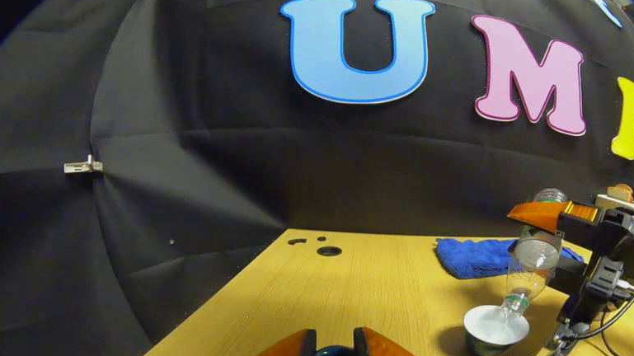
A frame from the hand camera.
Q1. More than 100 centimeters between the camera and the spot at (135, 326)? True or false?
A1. false

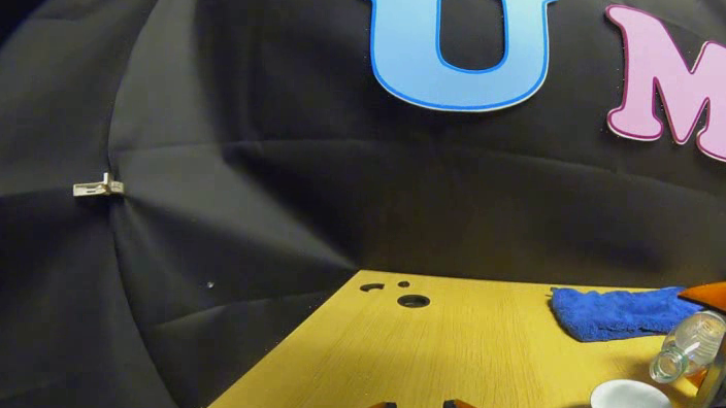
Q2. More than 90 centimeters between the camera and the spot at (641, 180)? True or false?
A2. false

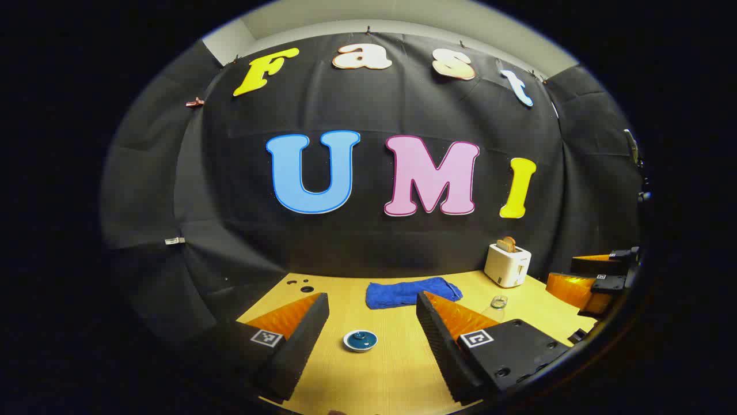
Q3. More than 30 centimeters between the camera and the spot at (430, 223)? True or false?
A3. true

